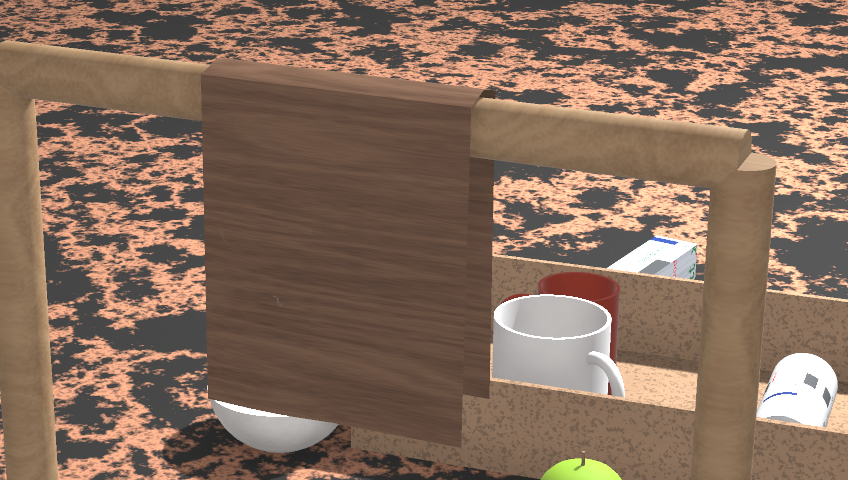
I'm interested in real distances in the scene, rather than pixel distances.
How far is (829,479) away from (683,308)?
11.79 inches

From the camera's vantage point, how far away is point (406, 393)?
87.7cm

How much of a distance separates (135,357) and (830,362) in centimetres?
59.3

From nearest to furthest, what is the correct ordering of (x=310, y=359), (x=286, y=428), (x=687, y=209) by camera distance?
1. (x=310, y=359)
2. (x=286, y=428)
3. (x=687, y=209)

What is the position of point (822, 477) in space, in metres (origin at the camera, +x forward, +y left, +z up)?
(1.333, -0.284, -0.169)

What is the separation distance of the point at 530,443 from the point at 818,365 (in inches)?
9.92

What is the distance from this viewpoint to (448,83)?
2.467m

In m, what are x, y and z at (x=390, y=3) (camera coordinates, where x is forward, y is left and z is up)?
(2.906, 0.052, 0.368)

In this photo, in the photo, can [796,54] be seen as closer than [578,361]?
No

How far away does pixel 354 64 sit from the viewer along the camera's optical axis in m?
2.553

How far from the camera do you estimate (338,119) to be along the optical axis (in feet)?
2.782

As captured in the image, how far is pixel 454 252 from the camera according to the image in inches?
33.28

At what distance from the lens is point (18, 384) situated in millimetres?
973

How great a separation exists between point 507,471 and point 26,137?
59.5 cm

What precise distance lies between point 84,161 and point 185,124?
180 mm

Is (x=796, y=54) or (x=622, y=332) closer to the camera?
(x=622, y=332)

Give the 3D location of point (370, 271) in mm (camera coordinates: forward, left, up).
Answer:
(865, 25, -15)

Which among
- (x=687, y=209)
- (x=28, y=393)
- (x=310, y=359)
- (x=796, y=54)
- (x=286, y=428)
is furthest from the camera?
(x=796, y=54)

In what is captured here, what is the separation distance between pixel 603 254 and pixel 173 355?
0.475 metres

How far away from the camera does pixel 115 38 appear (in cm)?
267.5

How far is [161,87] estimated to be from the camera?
0.882 m

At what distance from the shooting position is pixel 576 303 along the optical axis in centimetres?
147.9
